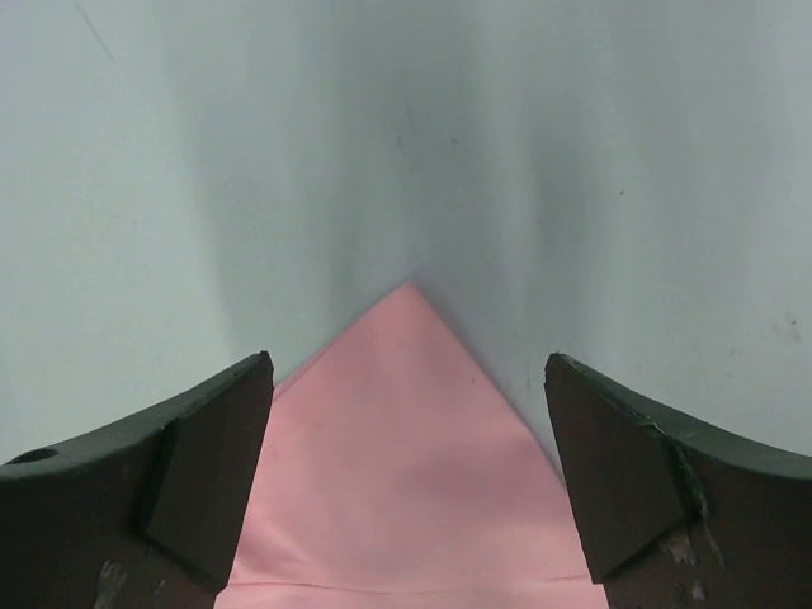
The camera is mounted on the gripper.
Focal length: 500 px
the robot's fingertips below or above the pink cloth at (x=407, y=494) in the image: Above.
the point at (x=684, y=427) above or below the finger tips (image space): Below.
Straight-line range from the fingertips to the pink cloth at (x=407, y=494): 8.1 cm.
